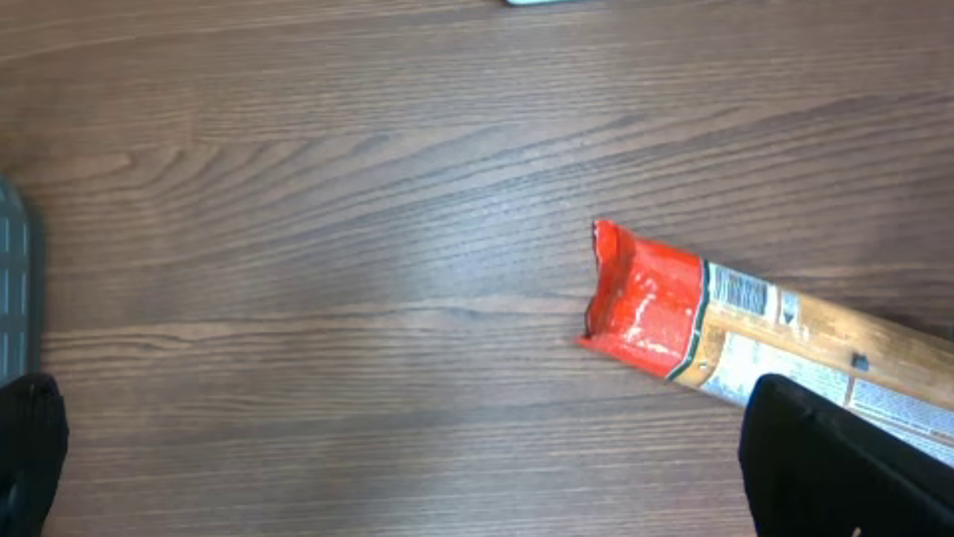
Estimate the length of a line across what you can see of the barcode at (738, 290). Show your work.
Physical size: about 3.7 cm
Edge pixels: (711, 281), (766, 300)
Size in the image = sqrt((766 - 711)^2 + (300 - 281)^2) = 58 px
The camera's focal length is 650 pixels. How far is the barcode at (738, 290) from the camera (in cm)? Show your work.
Distance from the camera = focal length * physical size / size in the image = 650 * 3.7 / 58 = 41.5 cm
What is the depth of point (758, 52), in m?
0.480
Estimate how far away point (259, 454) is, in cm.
42.8
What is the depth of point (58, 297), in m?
0.449
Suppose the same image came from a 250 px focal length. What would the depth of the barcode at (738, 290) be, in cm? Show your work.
Distance from the camera = focal length * physical size / size in the image = 250 * 3.7 / 58 = 15.9 cm
